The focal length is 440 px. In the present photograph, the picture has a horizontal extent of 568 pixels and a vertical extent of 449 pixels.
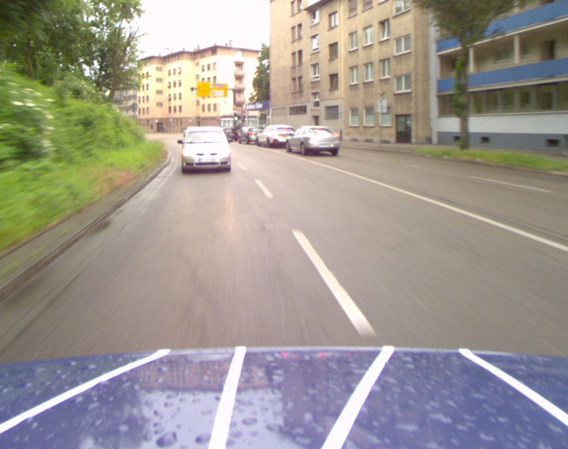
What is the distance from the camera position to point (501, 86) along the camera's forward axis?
2338 cm

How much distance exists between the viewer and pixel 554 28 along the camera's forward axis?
20295 mm

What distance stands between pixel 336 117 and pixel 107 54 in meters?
28.9

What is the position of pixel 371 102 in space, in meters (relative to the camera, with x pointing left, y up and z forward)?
(-6.73, 9.46, 33.45)

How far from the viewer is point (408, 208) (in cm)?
876

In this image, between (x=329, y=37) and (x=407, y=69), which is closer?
(x=407, y=69)

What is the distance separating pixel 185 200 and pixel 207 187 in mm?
1878

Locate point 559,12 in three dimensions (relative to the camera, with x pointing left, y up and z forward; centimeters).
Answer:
(-1239, 954, 1942)

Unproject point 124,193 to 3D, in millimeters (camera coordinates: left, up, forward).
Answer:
(3756, 718, 10049)

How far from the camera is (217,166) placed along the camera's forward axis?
14.1 metres

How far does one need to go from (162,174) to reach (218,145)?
225cm

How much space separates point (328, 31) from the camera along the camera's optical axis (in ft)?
125

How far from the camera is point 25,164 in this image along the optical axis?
814 cm

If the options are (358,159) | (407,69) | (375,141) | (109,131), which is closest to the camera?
(109,131)

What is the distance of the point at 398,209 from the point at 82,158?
29.3ft

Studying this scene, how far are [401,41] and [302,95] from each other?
51.6ft

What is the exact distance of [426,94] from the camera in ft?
94.7

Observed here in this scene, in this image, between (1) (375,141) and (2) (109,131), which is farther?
(1) (375,141)

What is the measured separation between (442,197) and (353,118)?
27.9m

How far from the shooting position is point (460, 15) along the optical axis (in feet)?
56.7

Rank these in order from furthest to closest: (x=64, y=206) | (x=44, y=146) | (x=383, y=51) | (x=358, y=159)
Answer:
(x=383, y=51), (x=358, y=159), (x=44, y=146), (x=64, y=206)

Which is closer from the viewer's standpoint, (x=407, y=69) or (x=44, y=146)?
(x=44, y=146)

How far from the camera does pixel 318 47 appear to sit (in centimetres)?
4029
